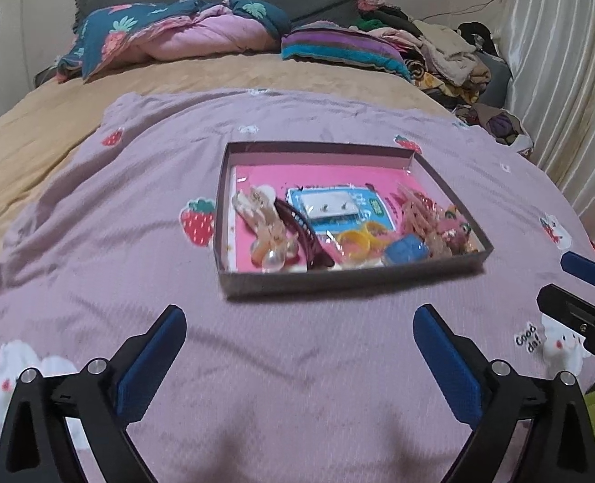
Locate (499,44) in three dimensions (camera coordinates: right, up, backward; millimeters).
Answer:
(1472, 1413, -1246)

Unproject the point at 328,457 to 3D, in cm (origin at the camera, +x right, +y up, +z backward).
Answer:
(2.2, -15.3, -15.4)

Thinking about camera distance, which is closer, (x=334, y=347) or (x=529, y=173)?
(x=334, y=347)

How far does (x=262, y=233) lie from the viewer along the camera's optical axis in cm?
27.6

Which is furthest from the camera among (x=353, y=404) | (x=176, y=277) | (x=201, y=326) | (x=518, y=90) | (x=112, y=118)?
(x=518, y=90)

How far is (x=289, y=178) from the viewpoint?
14.85 inches

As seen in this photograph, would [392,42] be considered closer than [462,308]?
No

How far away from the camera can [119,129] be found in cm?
39.2

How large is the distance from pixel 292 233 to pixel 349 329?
4.30 inches

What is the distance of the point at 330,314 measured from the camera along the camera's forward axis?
0.240 meters

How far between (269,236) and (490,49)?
7.549ft

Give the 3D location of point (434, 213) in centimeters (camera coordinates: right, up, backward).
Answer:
(16.6, 3.2, -31.1)

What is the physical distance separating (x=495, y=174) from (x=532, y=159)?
1.350 meters

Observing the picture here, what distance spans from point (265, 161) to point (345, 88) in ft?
1.850

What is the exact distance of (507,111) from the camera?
4.270ft

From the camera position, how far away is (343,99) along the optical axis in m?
0.646

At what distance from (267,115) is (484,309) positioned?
48.6cm

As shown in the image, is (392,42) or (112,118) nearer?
(112,118)

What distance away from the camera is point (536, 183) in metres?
0.491

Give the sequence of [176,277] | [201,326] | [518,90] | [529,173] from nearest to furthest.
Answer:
[201,326]
[176,277]
[529,173]
[518,90]

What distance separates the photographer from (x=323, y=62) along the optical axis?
1032 millimetres

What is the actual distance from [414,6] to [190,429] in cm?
260.6

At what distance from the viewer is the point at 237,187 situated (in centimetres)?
35.3
